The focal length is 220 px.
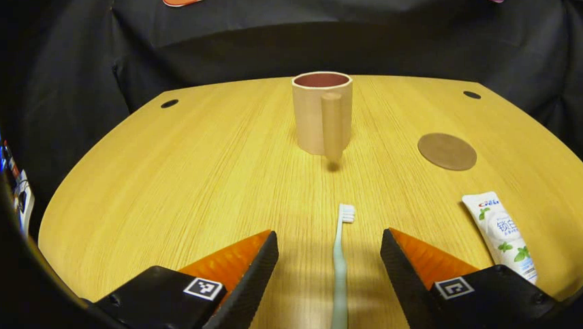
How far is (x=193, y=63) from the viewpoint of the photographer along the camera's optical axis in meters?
0.581

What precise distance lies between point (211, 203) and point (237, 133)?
0.547ft

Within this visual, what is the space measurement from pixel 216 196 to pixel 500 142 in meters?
0.466

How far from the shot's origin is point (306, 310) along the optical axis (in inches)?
5.38

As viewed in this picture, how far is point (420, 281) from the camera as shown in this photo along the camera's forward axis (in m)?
0.077

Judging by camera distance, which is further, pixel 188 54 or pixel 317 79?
pixel 188 54

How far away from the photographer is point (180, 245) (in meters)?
0.194

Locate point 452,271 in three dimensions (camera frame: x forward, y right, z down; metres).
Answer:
(0.076, 0.078, 0.066)

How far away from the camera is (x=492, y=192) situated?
162mm

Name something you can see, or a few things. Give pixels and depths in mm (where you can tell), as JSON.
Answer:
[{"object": "round brown coaster", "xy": [447, 151], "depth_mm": 254}, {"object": "pale green toothbrush", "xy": [340, 280], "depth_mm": 151}, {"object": "wooden desktop", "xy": [199, 170], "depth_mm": 291}, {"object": "white toothpaste tube", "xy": [501, 233], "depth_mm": 121}, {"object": "beige handled cup", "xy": [321, 112]}]

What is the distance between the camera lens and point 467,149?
0.816 feet

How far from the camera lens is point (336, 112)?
210mm

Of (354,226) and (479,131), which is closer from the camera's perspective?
(354,226)

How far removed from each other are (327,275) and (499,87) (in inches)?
32.43

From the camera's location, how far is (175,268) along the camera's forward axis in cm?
17.1

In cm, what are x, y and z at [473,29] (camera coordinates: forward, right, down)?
(35.1, 52.3, -46.2)

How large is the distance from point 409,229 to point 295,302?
13.0 cm

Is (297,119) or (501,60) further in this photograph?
(501,60)
